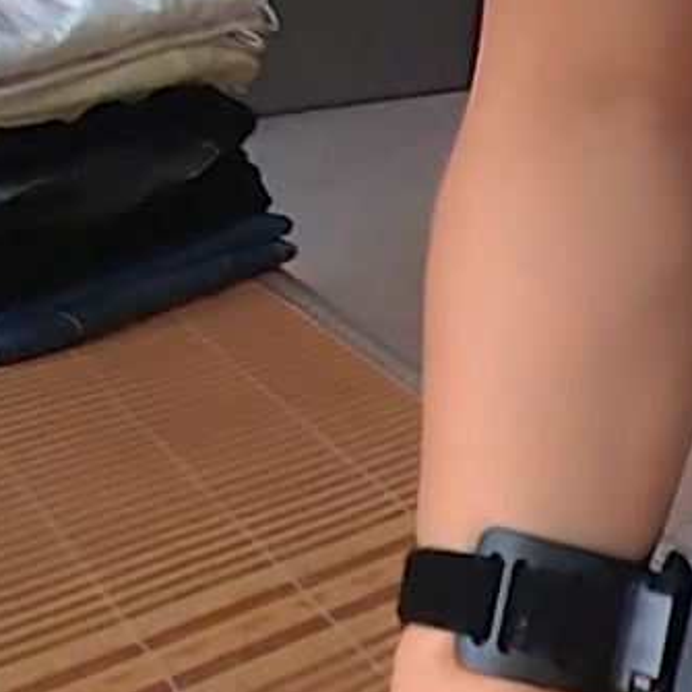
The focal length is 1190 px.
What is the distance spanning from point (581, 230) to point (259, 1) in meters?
0.512

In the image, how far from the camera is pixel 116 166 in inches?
29.39

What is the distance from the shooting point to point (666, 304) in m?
0.319

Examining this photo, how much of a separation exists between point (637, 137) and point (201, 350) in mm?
496

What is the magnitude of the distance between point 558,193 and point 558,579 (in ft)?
0.333

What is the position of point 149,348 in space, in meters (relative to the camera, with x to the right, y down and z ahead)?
(-0.129, 0.001, 0.778)

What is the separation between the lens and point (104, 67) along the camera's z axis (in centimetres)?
71.4

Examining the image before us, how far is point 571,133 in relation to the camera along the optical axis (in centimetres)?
32.1

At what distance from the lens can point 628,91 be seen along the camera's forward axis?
0.316 m

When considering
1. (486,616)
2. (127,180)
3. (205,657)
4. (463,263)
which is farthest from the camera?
(127,180)

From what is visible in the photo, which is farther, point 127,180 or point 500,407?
point 127,180

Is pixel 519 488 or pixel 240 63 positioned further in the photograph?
pixel 240 63

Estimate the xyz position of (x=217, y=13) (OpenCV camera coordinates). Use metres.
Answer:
(-0.082, -0.213, 0.753)

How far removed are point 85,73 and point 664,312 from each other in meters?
0.484

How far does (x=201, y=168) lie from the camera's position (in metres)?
0.785

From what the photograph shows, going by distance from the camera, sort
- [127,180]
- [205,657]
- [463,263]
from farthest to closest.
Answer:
[127,180] > [205,657] > [463,263]

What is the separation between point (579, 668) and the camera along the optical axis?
0.964ft

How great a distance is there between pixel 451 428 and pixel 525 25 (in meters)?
0.112

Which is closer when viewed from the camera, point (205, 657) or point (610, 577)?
point (610, 577)

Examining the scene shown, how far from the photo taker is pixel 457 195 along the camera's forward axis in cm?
33.9

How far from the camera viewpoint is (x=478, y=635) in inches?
11.60

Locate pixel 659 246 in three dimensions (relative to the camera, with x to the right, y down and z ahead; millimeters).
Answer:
(83, -26, 319)

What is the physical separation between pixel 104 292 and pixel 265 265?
13.8cm
